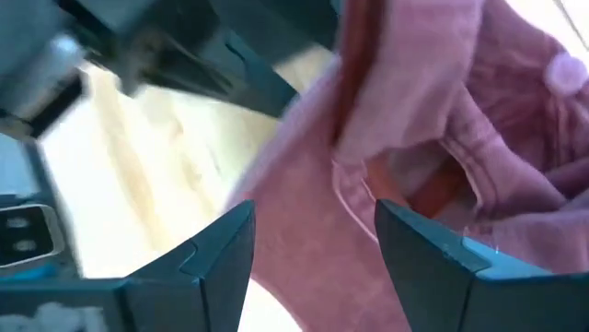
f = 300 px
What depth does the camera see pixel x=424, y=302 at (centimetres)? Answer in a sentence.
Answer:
I'd say 7.8cm.
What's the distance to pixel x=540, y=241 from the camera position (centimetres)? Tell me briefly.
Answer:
About 13.3cm from the camera.
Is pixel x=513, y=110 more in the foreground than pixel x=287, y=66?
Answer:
yep
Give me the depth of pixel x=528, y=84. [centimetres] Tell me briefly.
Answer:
14.9cm, roughly.
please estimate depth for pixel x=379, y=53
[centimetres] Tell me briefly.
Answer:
12.1cm or so.
